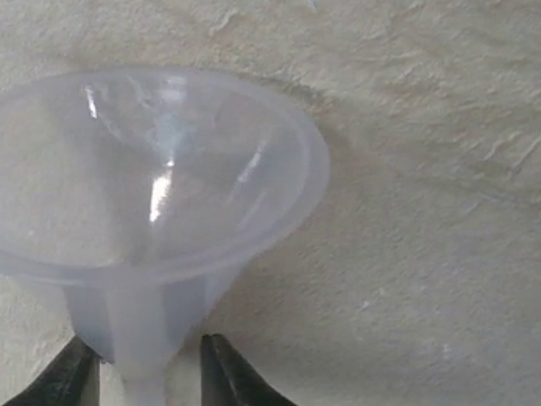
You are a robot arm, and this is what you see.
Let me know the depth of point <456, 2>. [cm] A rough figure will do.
about 13 centimetres
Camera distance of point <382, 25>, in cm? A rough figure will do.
about 13 centimetres
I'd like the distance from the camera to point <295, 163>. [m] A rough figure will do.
about 0.14 metres
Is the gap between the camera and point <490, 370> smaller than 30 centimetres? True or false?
true
